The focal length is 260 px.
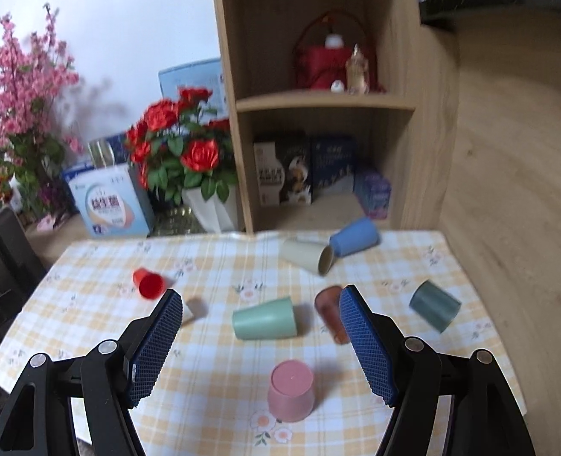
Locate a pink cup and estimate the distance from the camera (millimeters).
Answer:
(291, 390), 265 millimeters

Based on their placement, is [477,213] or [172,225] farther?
[172,225]

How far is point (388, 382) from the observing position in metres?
0.066

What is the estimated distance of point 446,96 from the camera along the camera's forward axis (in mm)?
473

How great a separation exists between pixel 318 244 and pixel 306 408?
33.4 centimetres

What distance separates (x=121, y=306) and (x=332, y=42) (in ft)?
2.875

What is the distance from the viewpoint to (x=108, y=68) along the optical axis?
2.343ft

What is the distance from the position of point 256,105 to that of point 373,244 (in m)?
0.436

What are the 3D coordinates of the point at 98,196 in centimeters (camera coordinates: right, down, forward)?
(-58.9, -10.5, 70.9)

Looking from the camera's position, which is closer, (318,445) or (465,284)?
(318,445)

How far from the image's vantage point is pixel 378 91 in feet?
2.015

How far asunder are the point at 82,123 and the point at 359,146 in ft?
3.737

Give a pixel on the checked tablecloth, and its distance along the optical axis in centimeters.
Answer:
(220, 371), 38.5 centimeters

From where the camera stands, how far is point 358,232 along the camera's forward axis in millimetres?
601

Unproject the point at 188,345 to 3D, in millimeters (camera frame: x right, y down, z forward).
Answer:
(-165, 216, 429)

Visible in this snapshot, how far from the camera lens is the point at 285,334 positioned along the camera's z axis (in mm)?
414

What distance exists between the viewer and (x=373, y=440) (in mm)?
269

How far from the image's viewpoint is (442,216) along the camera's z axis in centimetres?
63.8

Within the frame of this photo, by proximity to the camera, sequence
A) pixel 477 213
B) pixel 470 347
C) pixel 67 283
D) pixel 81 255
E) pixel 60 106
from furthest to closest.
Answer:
pixel 60 106
pixel 81 255
pixel 67 283
pixel 477 213
pixel 470 347
